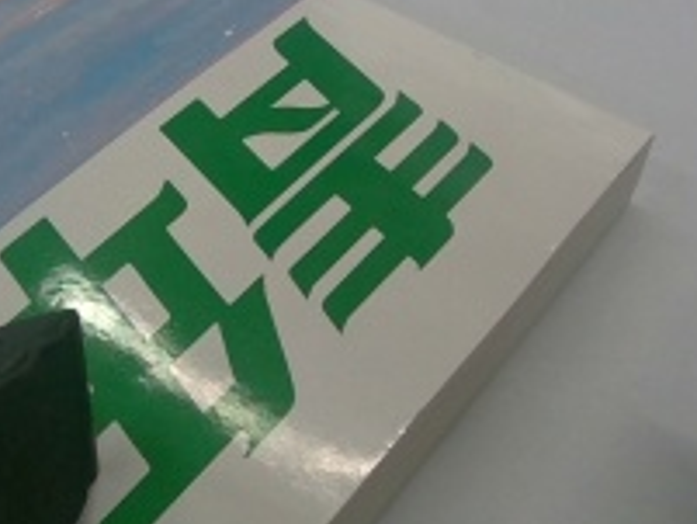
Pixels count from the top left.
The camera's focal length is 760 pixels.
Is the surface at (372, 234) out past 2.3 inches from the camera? Yes
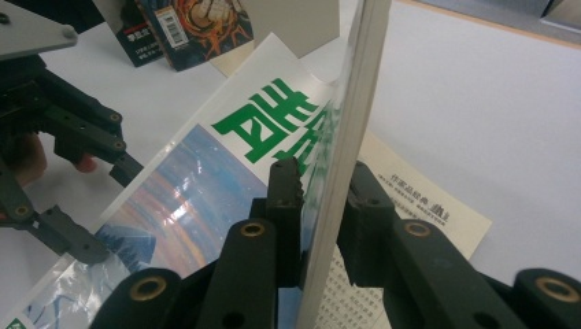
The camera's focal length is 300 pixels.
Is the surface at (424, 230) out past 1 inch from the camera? Yes
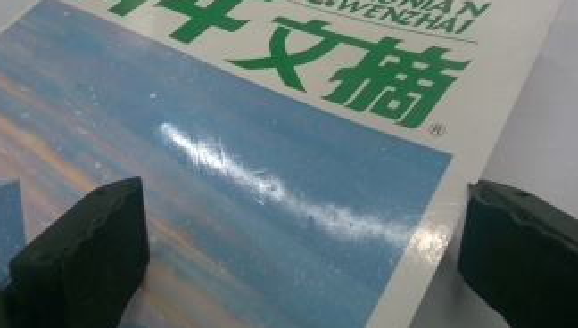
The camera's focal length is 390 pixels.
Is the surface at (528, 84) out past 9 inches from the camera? No
